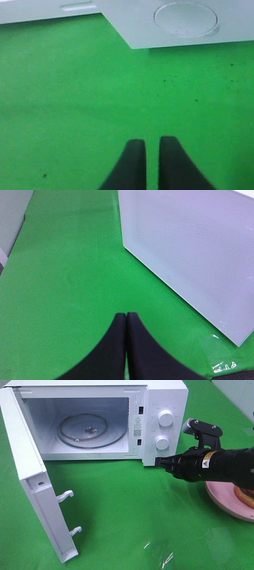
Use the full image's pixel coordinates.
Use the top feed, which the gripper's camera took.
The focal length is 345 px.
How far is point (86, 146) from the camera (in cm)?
23.9
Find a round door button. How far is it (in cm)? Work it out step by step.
Location: (186, 18)
Opposite edges: (154, 20), (217, 20)
Span in pixels = 217 - 154 = 63 px
Actual span ~ 3.3 cm
Distance = focal length * actual span / span in pixels = 345 * 3.3 / 63 = 18.1 cm
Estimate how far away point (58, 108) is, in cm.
26.1
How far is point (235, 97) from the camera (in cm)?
21.8
